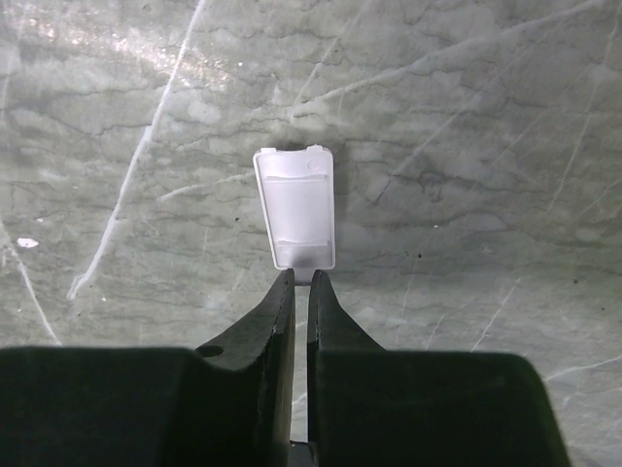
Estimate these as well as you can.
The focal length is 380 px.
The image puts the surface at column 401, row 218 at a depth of 13.9 centimetres.
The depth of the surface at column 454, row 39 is 10.3 centimetres.
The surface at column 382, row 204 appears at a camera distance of 13.6 centimetres.
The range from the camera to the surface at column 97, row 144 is 12.6 centimetres.
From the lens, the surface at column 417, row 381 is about 3.2 centimetres away.
